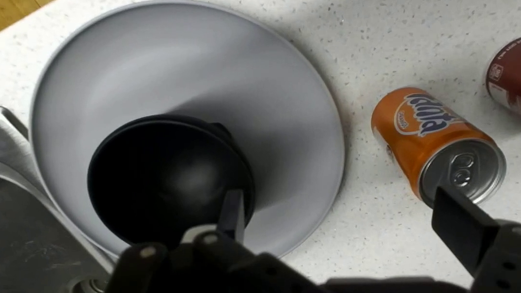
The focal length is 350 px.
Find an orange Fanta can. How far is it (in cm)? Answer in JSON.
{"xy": [444, 153], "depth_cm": 21.3}
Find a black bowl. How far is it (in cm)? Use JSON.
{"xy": [168, 162], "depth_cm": 28.1}
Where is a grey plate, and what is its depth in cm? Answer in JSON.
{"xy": [166, 56], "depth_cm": 27.6}
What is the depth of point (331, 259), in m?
0.386
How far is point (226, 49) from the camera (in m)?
0.274
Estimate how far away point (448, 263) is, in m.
0.394
